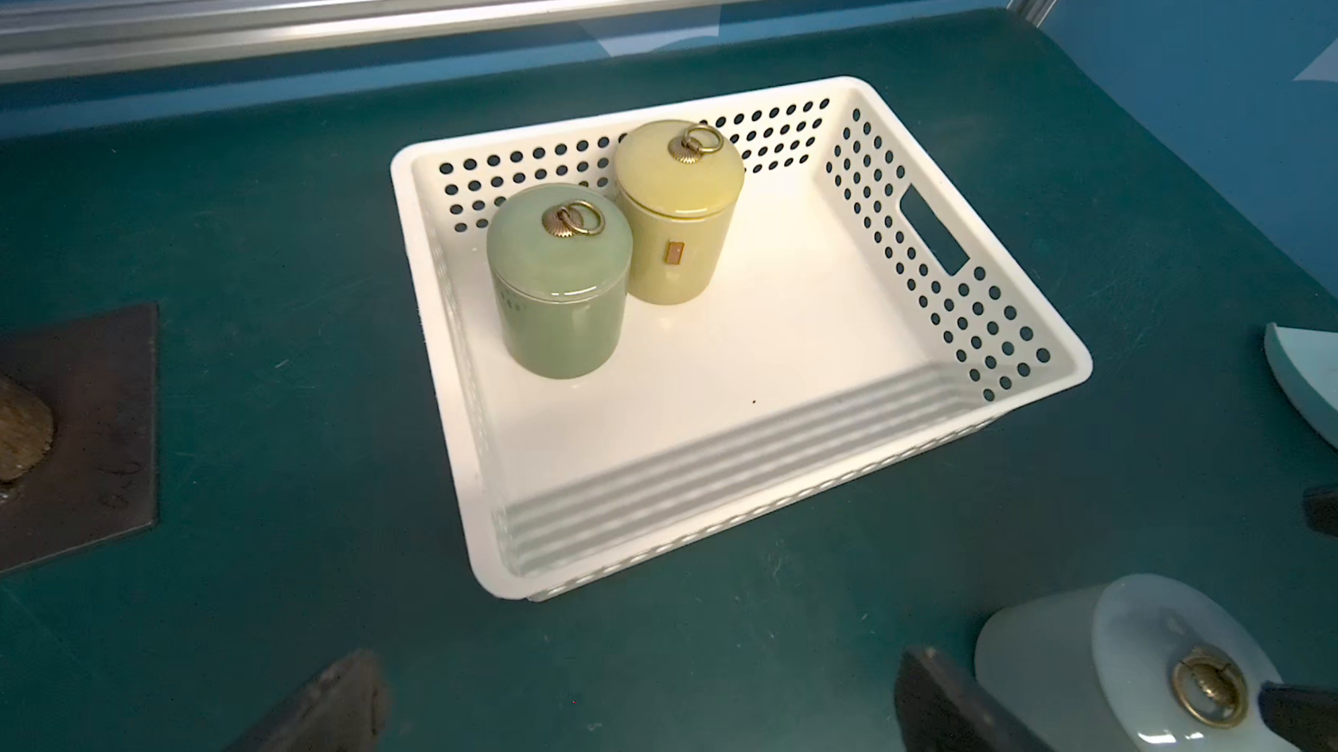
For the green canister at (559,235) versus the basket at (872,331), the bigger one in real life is the basket.
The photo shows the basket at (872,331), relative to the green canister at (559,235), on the right.
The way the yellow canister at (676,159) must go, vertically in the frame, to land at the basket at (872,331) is down.
